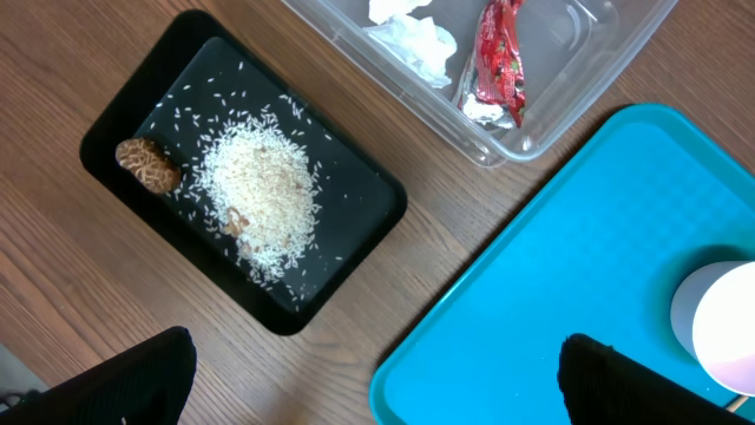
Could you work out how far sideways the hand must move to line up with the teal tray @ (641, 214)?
Relative to the jaws, the side-to-side position of the teal tray is 25.6cm right.
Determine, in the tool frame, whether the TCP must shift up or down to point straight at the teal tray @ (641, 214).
For pointing at the teal tray @ (641, 214), the required vertical shift in gripper coordinates is down.
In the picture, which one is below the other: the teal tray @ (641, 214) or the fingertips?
In the picture, the fingertips are below the teal tray @ (641, 214).
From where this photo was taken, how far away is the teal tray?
The teal tray is at a depth of 37.1cm.
